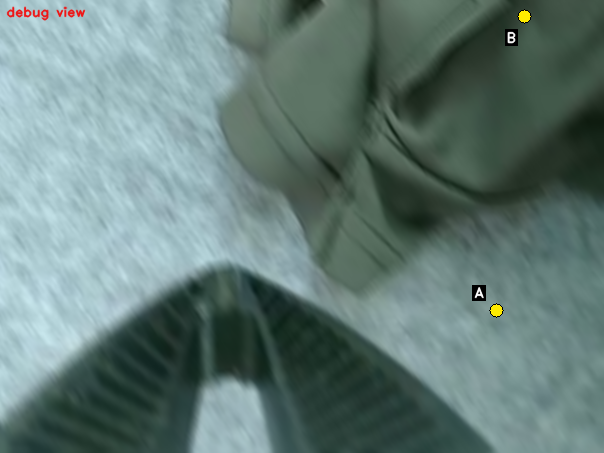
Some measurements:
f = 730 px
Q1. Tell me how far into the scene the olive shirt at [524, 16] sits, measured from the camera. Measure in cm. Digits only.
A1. 18

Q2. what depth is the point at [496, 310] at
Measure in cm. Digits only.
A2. 23

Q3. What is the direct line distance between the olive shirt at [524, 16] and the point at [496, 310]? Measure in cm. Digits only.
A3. 9

